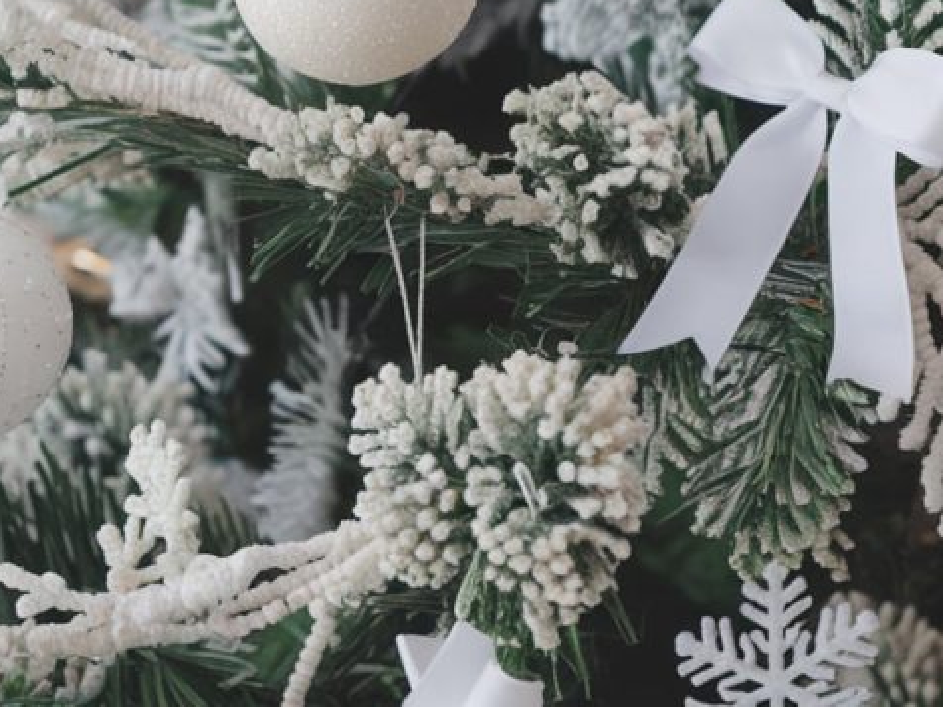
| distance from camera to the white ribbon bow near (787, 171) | 34 inches. |
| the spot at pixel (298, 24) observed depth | 33 inches. |
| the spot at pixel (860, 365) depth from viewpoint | 32 inches. |
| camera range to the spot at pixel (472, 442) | 31 inches. |
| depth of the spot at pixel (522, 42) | 46 inches. |
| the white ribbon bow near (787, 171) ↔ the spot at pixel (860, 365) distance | 3 inches. |
